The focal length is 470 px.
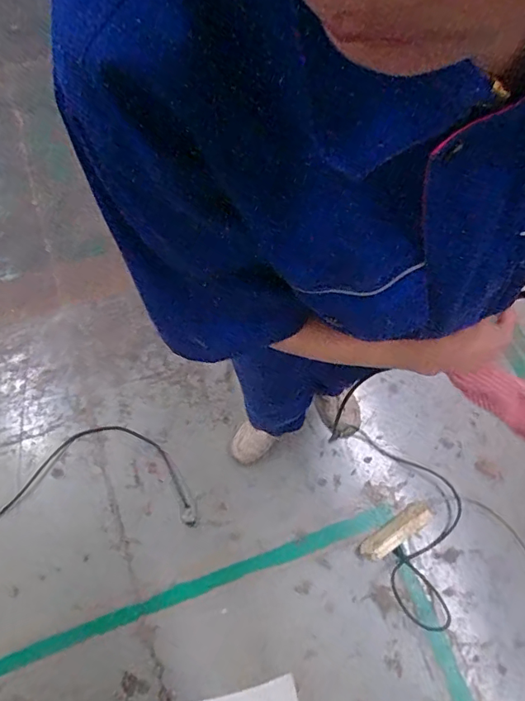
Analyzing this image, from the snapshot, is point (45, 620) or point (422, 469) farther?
point (422, 469)

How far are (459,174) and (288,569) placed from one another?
1.194 m

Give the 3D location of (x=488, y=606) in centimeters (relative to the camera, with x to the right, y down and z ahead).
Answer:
(58.7, 66.5, 122.7)

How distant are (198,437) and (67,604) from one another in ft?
1.724

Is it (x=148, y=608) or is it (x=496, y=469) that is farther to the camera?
(x=496, y=469)

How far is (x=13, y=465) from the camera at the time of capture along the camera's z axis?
1303 millimetres

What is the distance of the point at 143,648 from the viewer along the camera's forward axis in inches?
45.68

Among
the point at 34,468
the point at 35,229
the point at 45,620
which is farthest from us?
the point at 35,229

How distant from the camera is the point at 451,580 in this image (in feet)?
4.092

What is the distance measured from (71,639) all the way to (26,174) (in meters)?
1.452

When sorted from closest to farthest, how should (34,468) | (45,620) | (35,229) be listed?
(45,620), (34,468), (35,229)

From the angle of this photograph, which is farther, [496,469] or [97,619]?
[496,469]

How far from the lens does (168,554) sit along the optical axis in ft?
4.075

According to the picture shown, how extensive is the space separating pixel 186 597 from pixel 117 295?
85.8 cm

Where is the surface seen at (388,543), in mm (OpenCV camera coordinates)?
(330, 505, 1235)

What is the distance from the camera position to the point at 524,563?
1272mm

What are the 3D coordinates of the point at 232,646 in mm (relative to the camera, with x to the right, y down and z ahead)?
(-74, 725, 1158)

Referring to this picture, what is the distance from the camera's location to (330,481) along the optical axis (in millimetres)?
1332

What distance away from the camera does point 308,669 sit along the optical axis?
3.794 ft

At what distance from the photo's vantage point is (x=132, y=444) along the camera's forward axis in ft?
4.395

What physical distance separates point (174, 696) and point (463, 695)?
2.300 ft

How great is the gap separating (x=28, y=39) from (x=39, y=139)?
457mm

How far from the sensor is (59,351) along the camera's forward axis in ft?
4.591
